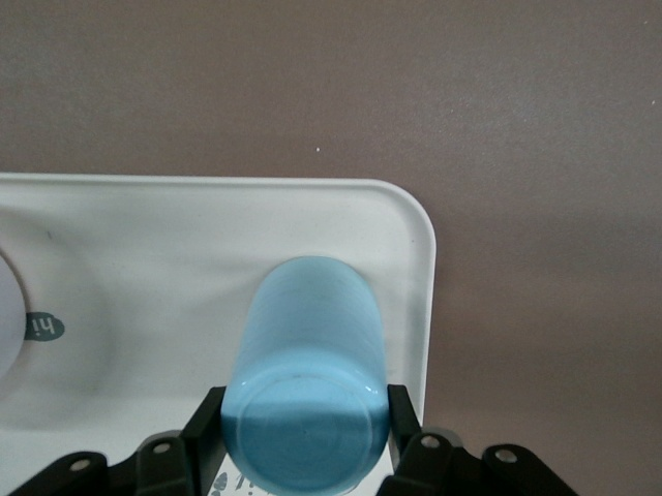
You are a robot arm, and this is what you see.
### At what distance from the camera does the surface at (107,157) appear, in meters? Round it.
From the lens, the surface at (107,157) is about 0.19 m away.

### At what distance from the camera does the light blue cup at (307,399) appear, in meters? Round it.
From the lens, the light blue cup at (307,399) is about 0.13 m away.

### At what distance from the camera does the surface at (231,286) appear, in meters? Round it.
From the lens, the surface at (231,286) is about 0.20 m away.

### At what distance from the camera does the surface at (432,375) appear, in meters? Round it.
From the lens, the surface at (432,375) is about 0.22 m away.

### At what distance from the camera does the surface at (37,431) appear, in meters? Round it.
From the lens, the surface at (37,431) is about 0.22 m away.

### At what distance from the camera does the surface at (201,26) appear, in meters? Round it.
From the lens, the surface at (201,26) is about 0.18 m away.

